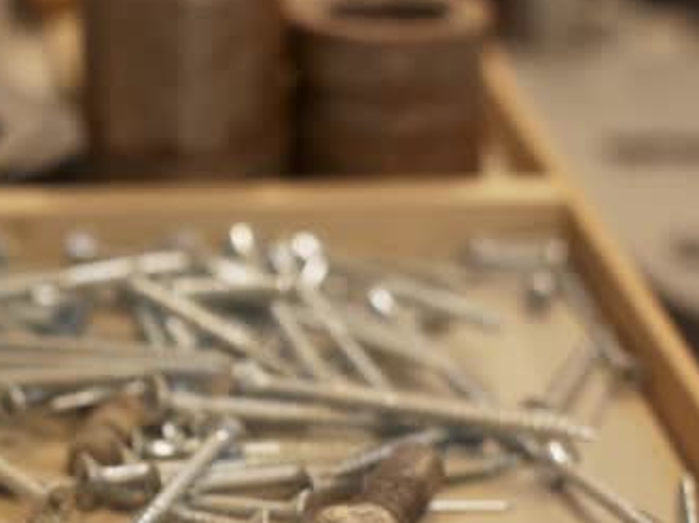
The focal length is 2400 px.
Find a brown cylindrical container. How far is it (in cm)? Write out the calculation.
Position in the image: (390, 83)
Edge pixels: (297, 128), (484, 37)
Size in the image = √((484 − 297)² + (128 − 37)²) = 208 px
Actual size ≈ 5.5 cm
Depth = focal length × actual size / size in the image = 2400 × 5.5 / 208 = 63.5 cm
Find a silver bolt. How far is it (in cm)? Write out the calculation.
Position in the image: (426, 409)
Edge pixels: (240, 380), (592, 435)
Size in the image = √((592 − 240)² + (435 − 380)²) = 356 px
Actual size ≈ 7.8 cm
Depth = focal length × actual size / size in the image = 2400 × 7.8 / 356 = 52.6 cm
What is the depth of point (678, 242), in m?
0.719
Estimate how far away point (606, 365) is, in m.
0.564
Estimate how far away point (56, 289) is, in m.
0.592
